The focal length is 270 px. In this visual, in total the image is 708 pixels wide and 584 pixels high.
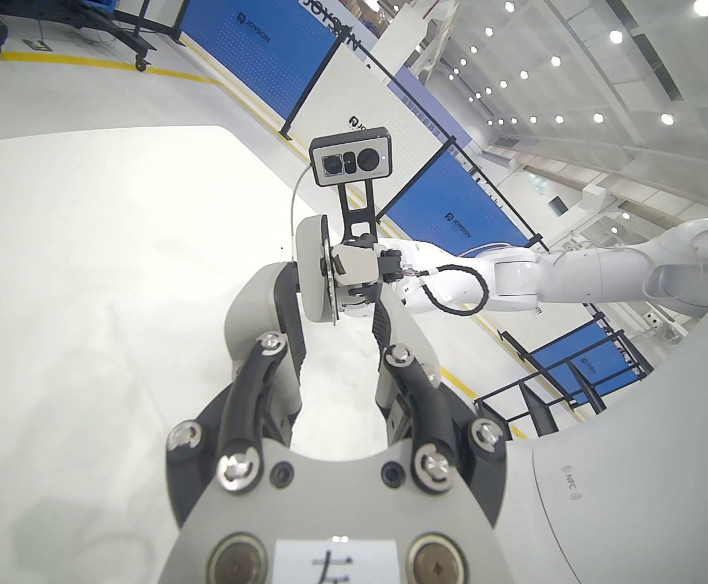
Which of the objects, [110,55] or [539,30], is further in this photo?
[539,30]

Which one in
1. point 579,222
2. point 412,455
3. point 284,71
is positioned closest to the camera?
point 412,455

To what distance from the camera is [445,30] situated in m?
4.730

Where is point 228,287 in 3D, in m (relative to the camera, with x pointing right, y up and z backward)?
(-0.158, 0.007, -0.360)

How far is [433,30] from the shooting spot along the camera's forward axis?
4989 millimetres

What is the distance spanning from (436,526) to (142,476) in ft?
0.814

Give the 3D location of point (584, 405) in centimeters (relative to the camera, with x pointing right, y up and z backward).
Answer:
(440.5, -207.1, -455.5)

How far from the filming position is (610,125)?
4.009m

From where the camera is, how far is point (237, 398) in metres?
0.074

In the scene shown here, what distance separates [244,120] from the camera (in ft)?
8.084

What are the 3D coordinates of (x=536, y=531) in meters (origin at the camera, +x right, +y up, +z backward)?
(0.219, -0.272, -0.274)

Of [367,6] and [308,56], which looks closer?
[308,56]

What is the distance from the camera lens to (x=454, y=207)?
301.5cm

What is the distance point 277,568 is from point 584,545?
0.392 m

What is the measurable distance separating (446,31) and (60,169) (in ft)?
23.019

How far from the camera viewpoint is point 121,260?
0.281 meters

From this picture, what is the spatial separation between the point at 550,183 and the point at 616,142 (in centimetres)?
119.2

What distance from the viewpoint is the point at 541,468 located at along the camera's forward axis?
0.312 meters

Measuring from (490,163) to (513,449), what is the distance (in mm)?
6948

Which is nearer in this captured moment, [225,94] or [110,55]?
[110,55]

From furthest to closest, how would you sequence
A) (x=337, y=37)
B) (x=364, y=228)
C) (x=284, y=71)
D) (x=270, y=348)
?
1. (x=284, y=71)
2. (x=337, y=37)
3. (x=364, y=228)
4. (x=270, y=348)

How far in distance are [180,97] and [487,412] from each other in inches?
138.93

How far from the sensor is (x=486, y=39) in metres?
4.629
